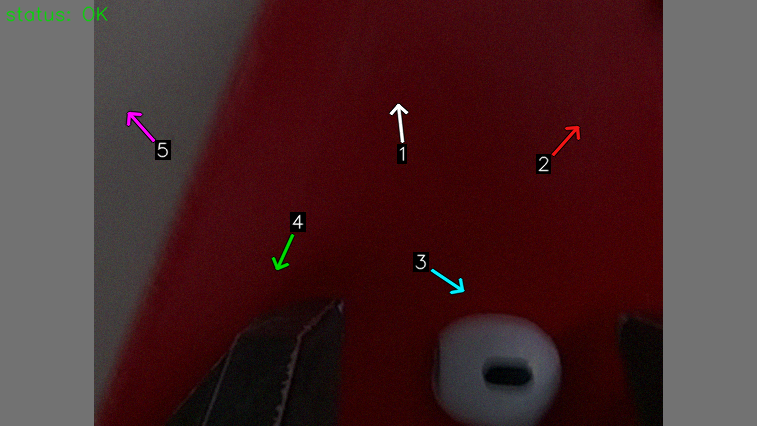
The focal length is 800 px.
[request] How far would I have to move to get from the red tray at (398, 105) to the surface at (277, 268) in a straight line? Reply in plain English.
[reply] ~2.6cm
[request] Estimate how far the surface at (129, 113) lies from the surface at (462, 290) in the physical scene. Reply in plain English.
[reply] Roughly 4.8cm.
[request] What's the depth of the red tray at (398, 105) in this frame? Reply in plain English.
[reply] The depth is 10.0cm.
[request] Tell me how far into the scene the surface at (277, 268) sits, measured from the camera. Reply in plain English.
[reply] 10.3cm from the camera.
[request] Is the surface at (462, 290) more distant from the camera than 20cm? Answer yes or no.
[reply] No
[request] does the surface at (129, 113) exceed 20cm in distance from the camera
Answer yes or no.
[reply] No
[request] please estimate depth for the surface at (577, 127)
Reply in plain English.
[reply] It's 10.3cm away.
